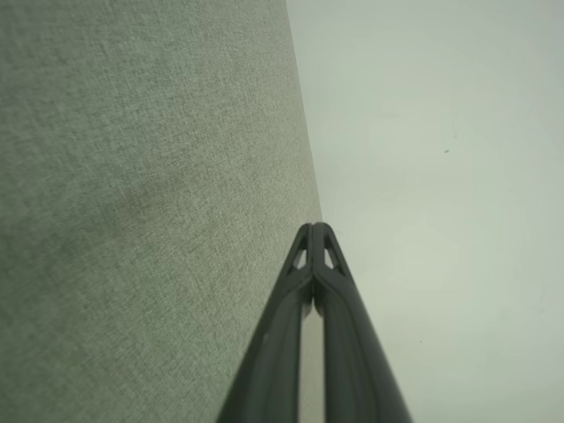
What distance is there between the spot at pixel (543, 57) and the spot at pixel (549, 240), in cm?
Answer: ~23.9 centimetres
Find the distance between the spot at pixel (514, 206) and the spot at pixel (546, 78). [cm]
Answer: ~16.3 centimetres
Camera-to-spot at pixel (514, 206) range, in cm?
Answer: ~35.0 centimetres
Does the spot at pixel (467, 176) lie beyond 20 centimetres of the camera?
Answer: yes
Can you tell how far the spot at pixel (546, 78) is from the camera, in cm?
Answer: ~30.4 centimetres
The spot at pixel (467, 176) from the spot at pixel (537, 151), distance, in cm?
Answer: ~8.6 centimetres
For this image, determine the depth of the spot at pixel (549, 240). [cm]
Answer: ~35.3 centimetres
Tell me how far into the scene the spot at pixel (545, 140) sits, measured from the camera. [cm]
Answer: ~32.0 centimetres
